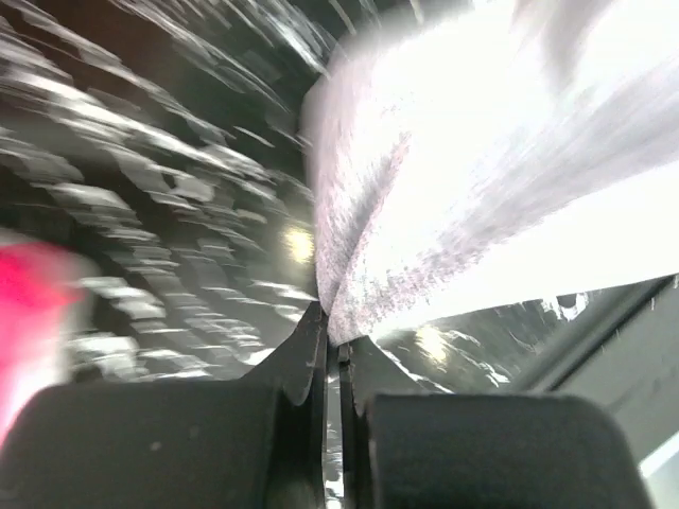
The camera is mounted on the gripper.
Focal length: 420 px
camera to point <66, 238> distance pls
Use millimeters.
338 mm
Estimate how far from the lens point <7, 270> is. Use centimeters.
19.4 cm
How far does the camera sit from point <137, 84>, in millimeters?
307 mm
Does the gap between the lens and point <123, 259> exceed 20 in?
no
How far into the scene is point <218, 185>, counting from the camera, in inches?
12.8 in
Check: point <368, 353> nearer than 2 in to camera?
no
